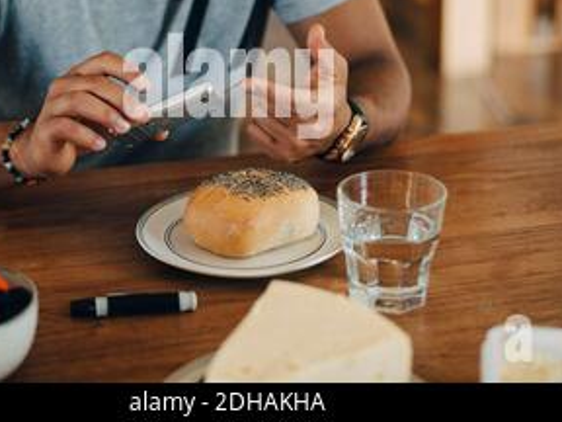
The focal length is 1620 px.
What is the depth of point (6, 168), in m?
1.451
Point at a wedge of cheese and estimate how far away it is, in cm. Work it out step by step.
Pixel: (313, 342)
Endpoints: (225, 340), (410, 342)
Size in pixels = √((410 − 225)² + (342 − 340)²) = 185 px
Physical size ≈ 12.4 cm
Distance from the camera = focal length × physical size ÷ size in pixels = 1620 × 12.4 ÷ 185 = 108.6 cm
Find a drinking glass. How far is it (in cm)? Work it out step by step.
Pixel: (391, 237)
Endpoints: (387, 311), (393, 170)
Size in pixels = √((393 − 387)² + (311 − 170)²) = 141 px
Physical size ≈ 10.8 cm
Distance from the camera = focal length × physical size ÷ size in pixels = 1620 × 10.8 ÷ 141 = 124.1 cm
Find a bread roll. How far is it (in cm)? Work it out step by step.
Pixel: (250, 211)
Endpoints: (184, 219), (319, 204)
Size in pixels = √((319 − 184)² + (219 − 204)²) = 136 px
Physical size ≈ 11.0 cm
Distance from the camera = focal length × physical size ÷ size in pixels = 1620 × 11.0 ÷ 136 = 131.0 cm
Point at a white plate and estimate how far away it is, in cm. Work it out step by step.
Pixel: (201, 370)
Endpoints: (170, 374), (422, 379)
Size in pixels = √((422 − 170)² + (379 − 374)²) = 252 px
Physical size ≈ 17.5 cm
Distance from the camera = focal length × physical size ÷ size in pixels = 1620 × 17.5 ÷ 252 = 112.5 cm
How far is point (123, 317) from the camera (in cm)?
121.7
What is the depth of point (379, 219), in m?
1.259
